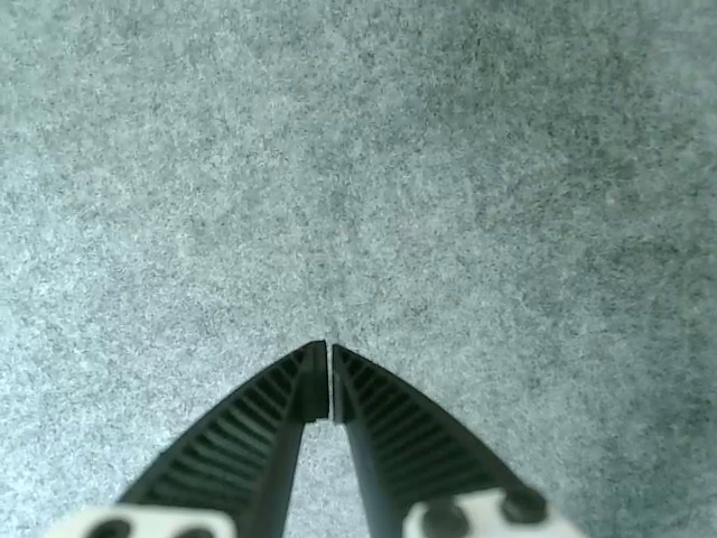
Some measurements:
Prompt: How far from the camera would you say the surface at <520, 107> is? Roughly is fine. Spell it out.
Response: twenty-two centimetres

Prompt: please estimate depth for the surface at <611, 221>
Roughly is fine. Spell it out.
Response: twenty-three centimetres

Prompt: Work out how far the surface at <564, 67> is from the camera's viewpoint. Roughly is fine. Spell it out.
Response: twenty-two centimetres

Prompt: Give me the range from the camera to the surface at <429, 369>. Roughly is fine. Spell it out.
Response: twenty-five centimetres

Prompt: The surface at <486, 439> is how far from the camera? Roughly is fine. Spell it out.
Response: twenty-five centimetres

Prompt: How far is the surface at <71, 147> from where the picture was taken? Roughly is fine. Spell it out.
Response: twenty-five centimetres

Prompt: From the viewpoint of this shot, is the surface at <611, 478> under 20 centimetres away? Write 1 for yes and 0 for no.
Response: 0

